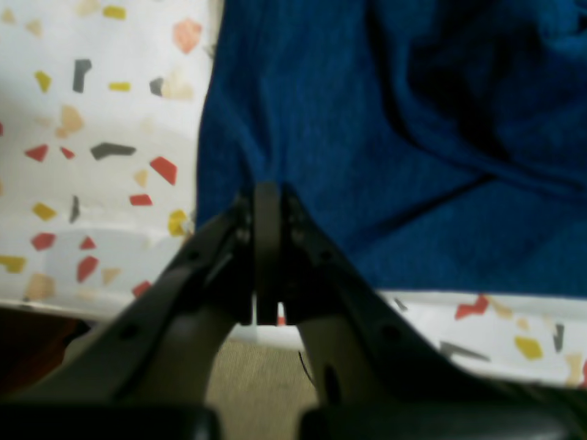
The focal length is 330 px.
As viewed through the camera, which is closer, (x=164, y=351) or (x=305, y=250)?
(x=164, y=351)

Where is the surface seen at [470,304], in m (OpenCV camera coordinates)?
(0.086, 0.041, 0.171)

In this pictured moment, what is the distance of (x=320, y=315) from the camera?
0.083 m

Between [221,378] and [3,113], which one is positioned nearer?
[3,113]

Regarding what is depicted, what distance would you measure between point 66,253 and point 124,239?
2.6 centimetres

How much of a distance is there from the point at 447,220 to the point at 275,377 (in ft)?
3.289

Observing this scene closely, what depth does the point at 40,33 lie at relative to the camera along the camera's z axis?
132 millimetres

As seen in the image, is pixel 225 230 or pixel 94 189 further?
pixel 94 189

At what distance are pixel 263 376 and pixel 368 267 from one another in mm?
987

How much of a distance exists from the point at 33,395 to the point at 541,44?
17.5cm

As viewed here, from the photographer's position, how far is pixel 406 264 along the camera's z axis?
0.159 metres

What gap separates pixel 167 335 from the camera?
6.2 centimetres

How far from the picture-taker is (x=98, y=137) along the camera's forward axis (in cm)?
14.4

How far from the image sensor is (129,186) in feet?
0.488

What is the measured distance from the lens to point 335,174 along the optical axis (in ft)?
0.500

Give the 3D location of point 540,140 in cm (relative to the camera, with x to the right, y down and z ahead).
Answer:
(10.0, -3.2, 14.5)

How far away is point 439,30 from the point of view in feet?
0.456
